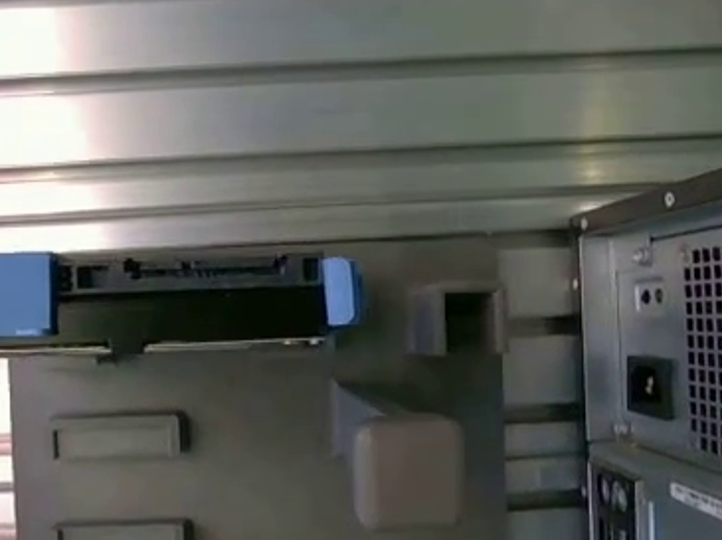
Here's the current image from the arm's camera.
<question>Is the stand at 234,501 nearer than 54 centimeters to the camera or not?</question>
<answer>Yes.</answer>
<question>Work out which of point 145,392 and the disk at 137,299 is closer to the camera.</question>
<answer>The disk at 137,299.</answer>
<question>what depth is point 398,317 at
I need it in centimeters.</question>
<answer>About 35.1 centimeters.</answer>
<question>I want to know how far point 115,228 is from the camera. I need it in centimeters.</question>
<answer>About 34.2 centimeters.</answer>
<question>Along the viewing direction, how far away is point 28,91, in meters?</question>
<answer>About 0.341 meters.</answer>
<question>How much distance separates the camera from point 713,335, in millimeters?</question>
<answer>About 286 millimeters.</answer>
